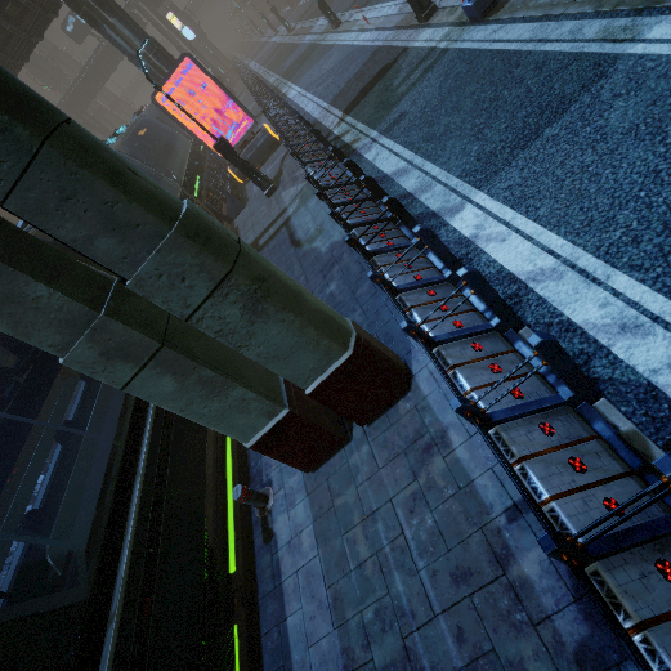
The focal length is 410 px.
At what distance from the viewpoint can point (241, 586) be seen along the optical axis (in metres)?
7.50

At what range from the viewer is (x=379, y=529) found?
503cm

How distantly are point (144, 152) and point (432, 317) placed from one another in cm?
1695

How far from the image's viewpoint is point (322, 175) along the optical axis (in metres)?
9.38

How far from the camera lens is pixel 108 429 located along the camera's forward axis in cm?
583

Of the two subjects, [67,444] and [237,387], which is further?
[67,444]

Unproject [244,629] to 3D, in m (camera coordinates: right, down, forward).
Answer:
(-1.47, 4.66, 6.94)

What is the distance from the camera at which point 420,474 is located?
5000 millimetres

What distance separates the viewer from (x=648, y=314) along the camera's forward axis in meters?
4.07

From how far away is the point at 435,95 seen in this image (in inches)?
377

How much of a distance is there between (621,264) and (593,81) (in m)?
3.66

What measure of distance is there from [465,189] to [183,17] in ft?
192

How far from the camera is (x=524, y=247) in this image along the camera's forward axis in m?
5.52

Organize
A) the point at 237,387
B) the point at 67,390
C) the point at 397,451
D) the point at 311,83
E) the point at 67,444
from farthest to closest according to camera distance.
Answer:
the point at 311,83, the point at 67,390, the point at 67,444, the point at 397,451, the point at 237,387

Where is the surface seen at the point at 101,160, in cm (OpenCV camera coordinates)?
(-197, -148, 335)

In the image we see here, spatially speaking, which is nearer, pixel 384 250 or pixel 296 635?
pixel 296 635

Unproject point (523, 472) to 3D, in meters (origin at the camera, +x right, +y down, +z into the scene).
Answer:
(1.54, 1.11, 3.49)

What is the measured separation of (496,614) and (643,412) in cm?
221

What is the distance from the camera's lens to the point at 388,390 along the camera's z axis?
18.2ft

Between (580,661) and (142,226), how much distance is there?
16.3 feet

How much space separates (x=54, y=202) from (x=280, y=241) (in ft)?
28.4

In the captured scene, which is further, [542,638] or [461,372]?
[461,372]

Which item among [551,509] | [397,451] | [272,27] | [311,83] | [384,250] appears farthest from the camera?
[272,27]
